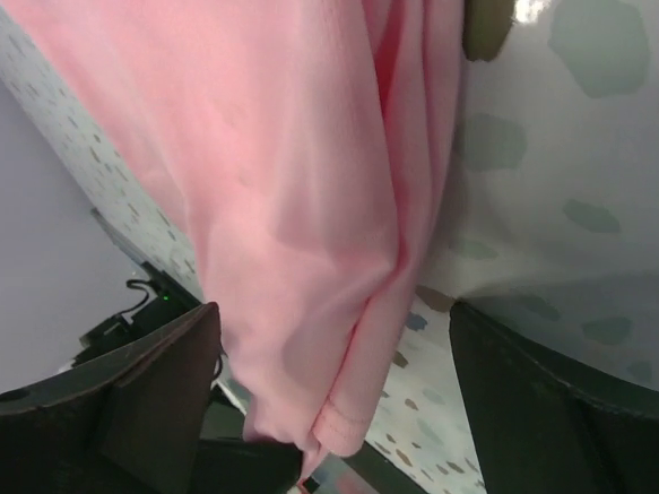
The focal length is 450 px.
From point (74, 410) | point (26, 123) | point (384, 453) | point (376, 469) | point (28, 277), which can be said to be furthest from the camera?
point (28, 277)

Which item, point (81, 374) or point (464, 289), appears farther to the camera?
point (464, 289)

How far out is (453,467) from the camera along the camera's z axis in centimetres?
25.0

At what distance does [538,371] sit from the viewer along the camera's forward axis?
0.08 metres

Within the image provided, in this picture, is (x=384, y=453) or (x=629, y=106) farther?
(x=384, y=453)

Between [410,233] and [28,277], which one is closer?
[410,233]

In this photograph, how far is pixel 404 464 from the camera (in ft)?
1.07

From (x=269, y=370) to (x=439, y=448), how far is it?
14.2 centimetres

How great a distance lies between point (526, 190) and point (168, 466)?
100mm

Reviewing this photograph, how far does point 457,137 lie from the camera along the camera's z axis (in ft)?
0.34

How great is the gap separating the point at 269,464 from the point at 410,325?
0.08 metres

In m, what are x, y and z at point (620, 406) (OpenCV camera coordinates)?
(0.041, 0.022, 0.060)

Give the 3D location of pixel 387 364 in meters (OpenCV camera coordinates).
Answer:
(0.017, 0.036, 0.133)

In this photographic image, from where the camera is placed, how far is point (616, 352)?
4.25 inches

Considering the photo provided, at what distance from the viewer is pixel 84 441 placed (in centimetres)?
6.6

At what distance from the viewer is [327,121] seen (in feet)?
0.30

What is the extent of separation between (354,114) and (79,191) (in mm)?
782

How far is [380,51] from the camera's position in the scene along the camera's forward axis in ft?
0.28

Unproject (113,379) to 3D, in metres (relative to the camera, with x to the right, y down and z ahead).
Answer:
(-0.040, 0.024, 0.082)

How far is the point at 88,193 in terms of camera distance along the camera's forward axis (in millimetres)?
700

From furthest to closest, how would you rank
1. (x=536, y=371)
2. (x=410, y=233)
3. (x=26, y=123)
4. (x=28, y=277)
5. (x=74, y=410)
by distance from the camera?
(x=28, y=277), (x=26, y=123), (x=410, y=233), (x=536, y=371), (x=74, y=410)

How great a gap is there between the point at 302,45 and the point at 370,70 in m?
0.01

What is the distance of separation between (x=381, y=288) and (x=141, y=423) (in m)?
0.07
